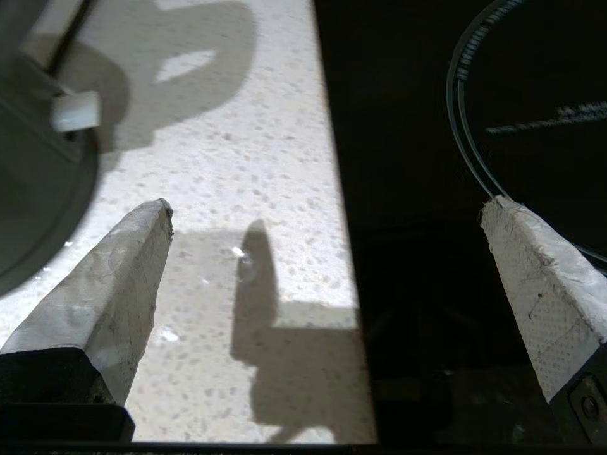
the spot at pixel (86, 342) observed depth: 72 millimeters
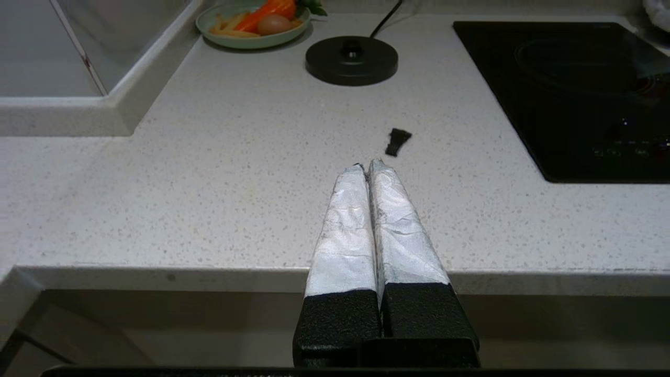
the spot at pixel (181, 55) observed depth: 511 millimeters
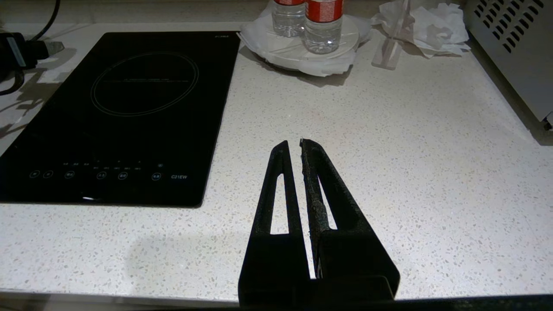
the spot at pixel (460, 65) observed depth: 497 millimeters
